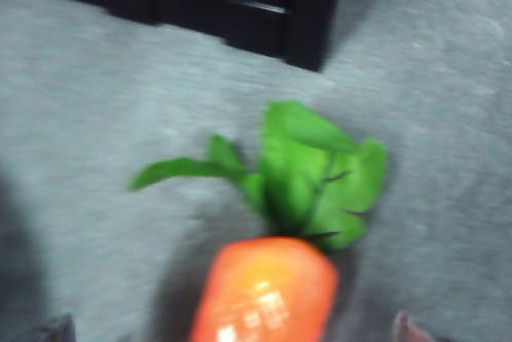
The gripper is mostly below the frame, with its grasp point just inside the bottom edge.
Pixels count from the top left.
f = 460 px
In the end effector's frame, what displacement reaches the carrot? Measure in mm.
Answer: 10 mm right, then 12 mm up, then 3 mm forward
